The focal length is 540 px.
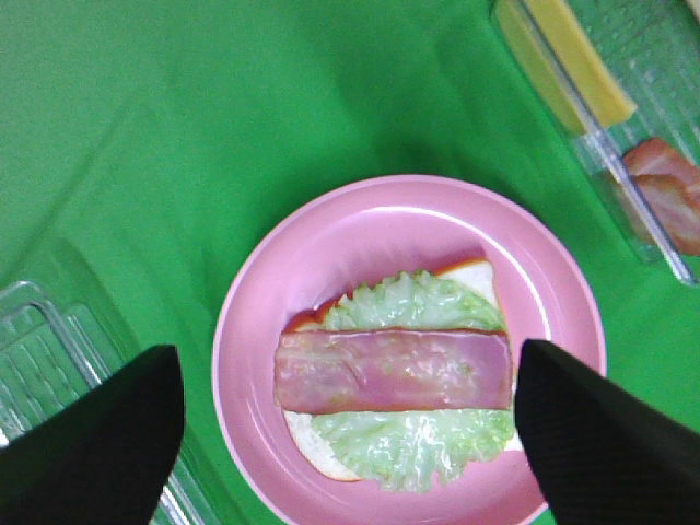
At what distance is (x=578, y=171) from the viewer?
31.8 centimetres

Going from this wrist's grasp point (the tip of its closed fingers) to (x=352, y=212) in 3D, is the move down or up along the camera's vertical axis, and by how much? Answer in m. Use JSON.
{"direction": "up", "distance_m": 0.046}

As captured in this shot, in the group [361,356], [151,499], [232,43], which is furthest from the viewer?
[232,43]

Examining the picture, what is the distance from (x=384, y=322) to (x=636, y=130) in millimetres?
186

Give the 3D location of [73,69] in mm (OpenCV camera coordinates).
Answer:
(-158, -98, 315)

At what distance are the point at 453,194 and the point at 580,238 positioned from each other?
8.9 cm

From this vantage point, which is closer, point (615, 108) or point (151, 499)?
point (151, 499)

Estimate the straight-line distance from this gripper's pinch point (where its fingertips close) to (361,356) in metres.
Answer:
0.171

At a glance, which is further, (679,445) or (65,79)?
(65,79)

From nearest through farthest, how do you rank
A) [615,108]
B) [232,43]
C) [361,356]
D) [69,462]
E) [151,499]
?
1. [69,462]
2. [151,499]
3. [615,108]
4. [361,356]
5. [232,43]

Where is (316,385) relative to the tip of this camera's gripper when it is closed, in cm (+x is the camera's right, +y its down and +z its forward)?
(-1.7, 4.7, 16.9)

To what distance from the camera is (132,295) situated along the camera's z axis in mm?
318

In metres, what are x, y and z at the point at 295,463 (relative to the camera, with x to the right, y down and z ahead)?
(-0.029, 0.127, 0.308)

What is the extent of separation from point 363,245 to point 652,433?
23.2 cm

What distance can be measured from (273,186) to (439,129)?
102 millimetres

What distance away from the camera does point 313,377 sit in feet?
0.951

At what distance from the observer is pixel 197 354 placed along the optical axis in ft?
1.047

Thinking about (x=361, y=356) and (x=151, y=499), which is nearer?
(x=151, y=499)

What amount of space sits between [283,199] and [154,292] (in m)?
0.093

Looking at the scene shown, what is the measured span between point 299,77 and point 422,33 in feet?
0.249

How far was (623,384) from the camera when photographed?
1.057 feet

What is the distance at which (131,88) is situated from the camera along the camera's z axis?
31.5 centimetres

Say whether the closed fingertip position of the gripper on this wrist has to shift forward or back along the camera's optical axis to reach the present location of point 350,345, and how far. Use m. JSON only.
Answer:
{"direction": "forward", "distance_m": 0.169}

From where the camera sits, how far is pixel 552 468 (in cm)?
10.4

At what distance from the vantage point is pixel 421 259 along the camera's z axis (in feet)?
1.019

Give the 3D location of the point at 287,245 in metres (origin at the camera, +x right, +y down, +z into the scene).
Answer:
(-0.033, 0.004, 0.296)

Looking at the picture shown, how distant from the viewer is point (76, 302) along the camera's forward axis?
0.318 metres
